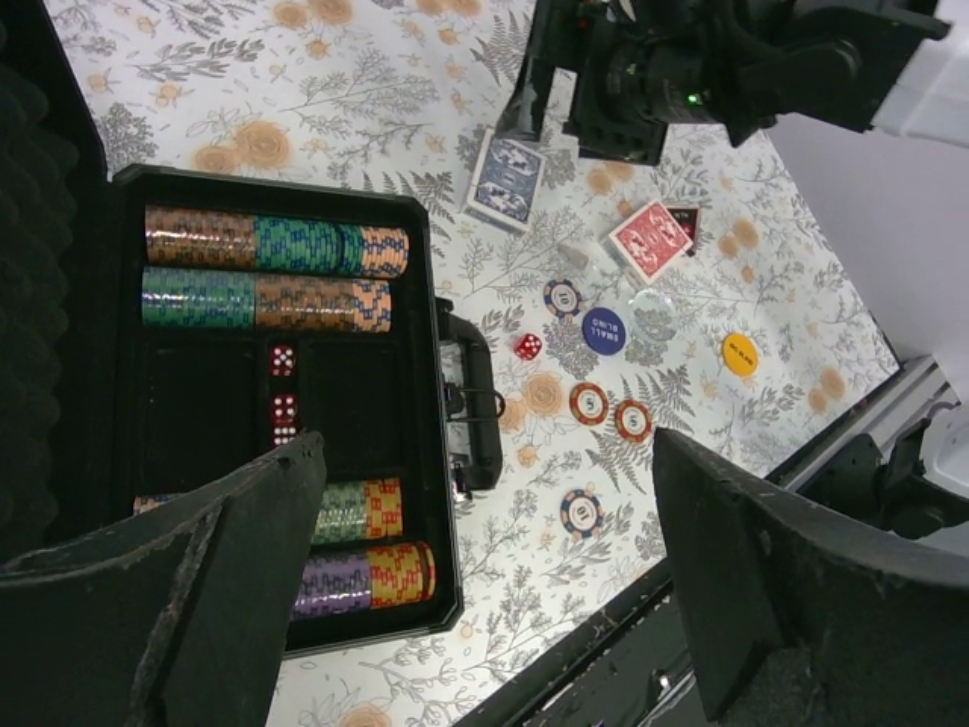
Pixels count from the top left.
From fingertips to the red die @ <530, 344>, what's the distance? Roughly is fine. Say it as you would aloud. Thirty-seven centimetres
